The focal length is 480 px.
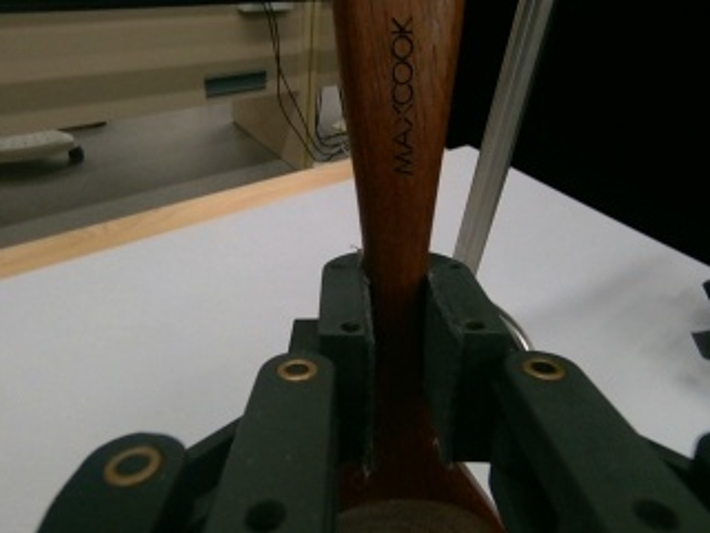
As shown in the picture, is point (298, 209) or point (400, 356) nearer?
point (400, 356)

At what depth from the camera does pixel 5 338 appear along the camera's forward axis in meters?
0.35

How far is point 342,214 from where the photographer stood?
54.4 cm

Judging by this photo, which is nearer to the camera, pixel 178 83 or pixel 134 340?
pixel 134 340

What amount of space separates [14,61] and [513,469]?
5.397ft

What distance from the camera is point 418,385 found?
10.3 centimetres

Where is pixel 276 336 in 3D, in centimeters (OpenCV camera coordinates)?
(-6.3, 5.6, 38.2)

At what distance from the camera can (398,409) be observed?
0.341ft

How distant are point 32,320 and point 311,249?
24.6cm

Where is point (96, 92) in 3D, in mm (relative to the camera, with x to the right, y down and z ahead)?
(-787, -531, 1436)

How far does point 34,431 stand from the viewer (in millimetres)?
294

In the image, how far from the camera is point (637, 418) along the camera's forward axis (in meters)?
0.36

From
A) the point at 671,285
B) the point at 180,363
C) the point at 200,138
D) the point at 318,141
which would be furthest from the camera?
the point at 200,138

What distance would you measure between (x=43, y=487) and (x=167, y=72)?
1.53 m

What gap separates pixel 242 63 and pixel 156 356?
1537 mm

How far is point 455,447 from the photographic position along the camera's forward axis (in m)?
0.08

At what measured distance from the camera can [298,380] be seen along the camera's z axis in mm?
68

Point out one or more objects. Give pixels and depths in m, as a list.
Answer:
- reddish-brown wooden spoon (402, 143): 0.084 m
